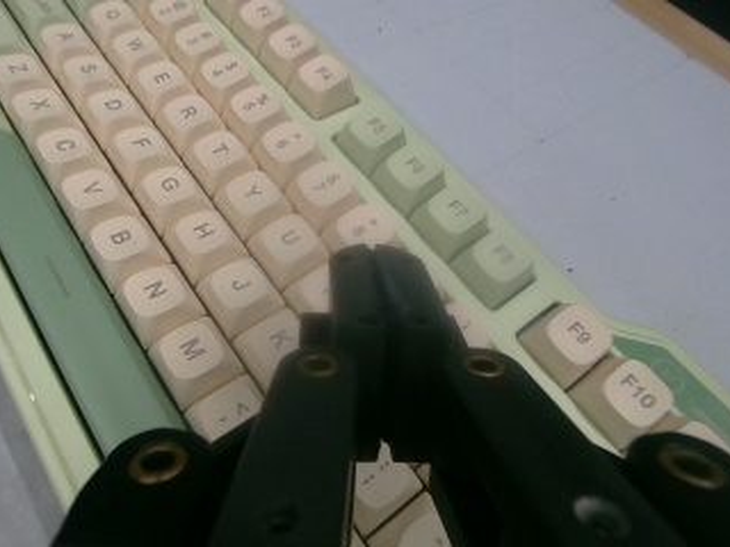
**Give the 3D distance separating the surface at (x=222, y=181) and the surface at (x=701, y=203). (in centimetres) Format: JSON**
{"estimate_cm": 21.6}

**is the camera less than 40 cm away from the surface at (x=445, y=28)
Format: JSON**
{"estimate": true}

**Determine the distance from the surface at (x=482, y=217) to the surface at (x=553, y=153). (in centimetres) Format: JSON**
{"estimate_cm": 10.9}

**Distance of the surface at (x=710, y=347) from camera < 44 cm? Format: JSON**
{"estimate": true}

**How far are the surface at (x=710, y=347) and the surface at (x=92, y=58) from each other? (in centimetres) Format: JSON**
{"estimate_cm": 24.2}

